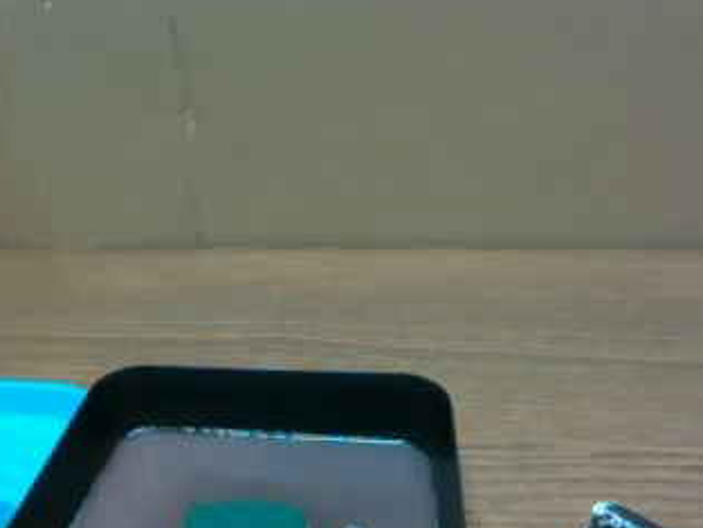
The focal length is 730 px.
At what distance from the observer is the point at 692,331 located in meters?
0.503

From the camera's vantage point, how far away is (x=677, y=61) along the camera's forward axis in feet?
1.822

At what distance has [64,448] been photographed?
0.340 m

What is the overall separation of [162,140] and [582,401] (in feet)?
1.242

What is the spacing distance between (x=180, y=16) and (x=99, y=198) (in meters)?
0.180

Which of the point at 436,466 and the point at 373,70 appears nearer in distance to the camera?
the point at 436,466

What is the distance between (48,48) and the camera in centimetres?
57.0

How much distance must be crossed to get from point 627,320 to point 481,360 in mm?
113

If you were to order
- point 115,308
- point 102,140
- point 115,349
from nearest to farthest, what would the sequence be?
point 115,349, point 115,308, point 102,140

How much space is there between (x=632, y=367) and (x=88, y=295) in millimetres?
389

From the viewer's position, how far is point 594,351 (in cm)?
48.3

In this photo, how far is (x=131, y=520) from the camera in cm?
33.7

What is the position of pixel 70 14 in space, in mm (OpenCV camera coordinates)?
(-224, -200, 557)

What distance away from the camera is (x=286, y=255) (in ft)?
2.063

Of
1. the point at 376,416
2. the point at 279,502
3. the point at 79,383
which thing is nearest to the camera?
the point at 279,502

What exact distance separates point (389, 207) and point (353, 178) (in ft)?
0.128

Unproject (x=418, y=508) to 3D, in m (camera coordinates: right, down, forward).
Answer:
(0.030, 0.115, 0.350)

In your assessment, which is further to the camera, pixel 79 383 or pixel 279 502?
pixel 79 383

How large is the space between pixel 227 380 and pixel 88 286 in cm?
24.9

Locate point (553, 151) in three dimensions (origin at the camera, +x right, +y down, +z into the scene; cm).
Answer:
(15.0, -8.5, 59.0)

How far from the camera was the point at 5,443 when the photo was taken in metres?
0.387

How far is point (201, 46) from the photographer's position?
1.854ft

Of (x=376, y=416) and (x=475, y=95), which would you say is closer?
(x=376, y=416)
